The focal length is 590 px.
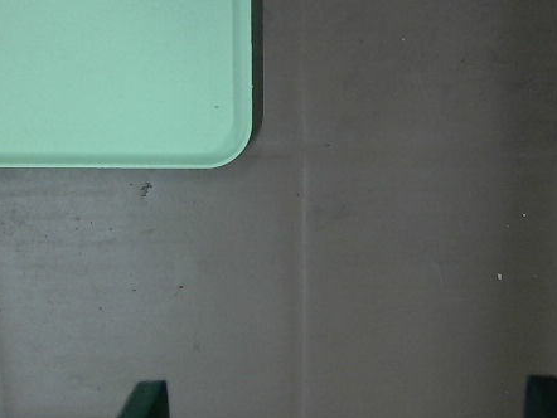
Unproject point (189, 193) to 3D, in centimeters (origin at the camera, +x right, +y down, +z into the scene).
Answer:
(-6.8, -1.2, 45.3)

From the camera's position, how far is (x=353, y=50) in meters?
0.426

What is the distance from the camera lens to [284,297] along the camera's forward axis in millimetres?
472

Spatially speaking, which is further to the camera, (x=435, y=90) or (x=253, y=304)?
(x=253, y=304)

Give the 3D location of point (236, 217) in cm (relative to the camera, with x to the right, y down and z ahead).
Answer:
(-3.3, 0.6, 45.7)

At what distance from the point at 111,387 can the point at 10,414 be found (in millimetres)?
88

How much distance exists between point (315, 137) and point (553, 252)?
211 mm

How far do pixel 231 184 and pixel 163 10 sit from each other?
0.137 m

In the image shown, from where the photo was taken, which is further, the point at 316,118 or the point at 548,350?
the point at 548,350

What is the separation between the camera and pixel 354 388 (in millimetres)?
490

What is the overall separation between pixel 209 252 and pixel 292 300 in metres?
0.077

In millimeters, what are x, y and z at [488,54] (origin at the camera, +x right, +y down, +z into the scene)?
(156, -115, 426)

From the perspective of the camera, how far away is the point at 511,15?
0.419m

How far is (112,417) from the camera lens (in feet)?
1.631

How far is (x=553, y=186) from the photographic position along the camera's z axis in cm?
44.8

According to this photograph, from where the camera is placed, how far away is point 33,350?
0.484 m

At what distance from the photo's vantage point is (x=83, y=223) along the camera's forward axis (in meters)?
0.459

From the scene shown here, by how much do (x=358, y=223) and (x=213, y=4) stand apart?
0.647 ft

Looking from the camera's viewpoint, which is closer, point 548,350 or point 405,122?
point 405,122

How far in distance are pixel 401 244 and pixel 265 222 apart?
10.9cm

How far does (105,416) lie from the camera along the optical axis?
19.58 inches
